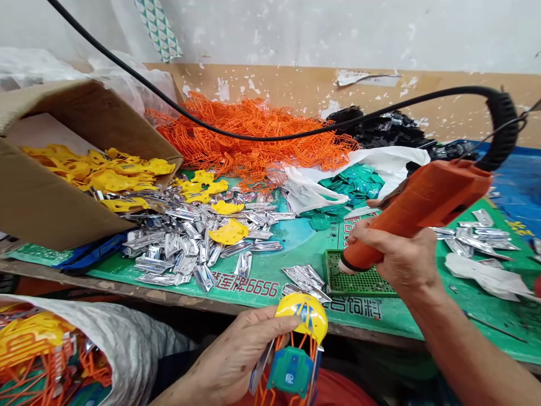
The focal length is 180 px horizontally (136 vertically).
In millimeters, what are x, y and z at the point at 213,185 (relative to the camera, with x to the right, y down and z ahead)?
(-155, -64, 531)

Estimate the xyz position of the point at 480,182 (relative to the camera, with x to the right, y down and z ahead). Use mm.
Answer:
(140, -18, 102)

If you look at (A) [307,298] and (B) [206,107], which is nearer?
(A) [307,298]

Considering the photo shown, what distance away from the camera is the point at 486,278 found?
0.25 meters

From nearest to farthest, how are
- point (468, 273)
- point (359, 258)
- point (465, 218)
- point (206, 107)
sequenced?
point (359, 258)
point (468, 273)
point (465, 218)
point (206, 107)

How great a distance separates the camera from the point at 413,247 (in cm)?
14.3

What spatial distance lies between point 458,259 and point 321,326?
296mm

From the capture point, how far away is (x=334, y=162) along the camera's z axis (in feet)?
1.62

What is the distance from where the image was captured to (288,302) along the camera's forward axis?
22.5 cm

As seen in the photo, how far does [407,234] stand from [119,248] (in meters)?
0.47

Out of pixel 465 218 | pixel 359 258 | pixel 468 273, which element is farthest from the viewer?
pixel 465 218

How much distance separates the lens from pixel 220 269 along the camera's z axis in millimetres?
327

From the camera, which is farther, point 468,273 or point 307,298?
point 468,273

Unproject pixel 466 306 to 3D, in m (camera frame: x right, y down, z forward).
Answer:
(0.300, 0.212, 0.232)

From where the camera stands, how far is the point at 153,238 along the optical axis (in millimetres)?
369

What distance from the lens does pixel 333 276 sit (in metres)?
0.28

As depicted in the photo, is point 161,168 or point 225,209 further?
point 161,168

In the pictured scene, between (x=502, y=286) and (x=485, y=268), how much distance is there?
0.04m

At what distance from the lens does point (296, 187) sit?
0.45 m

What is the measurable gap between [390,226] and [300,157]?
370 mm

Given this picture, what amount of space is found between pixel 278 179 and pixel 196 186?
0.24 m

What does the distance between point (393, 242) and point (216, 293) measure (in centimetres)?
27.8

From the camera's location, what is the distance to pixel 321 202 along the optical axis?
1.182 feet
